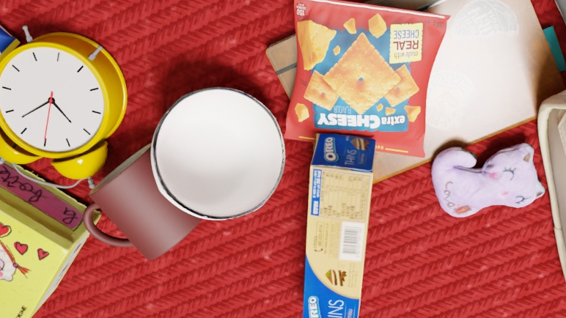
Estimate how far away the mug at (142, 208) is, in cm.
63.6
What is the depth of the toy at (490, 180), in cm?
62.4
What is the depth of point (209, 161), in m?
0.57
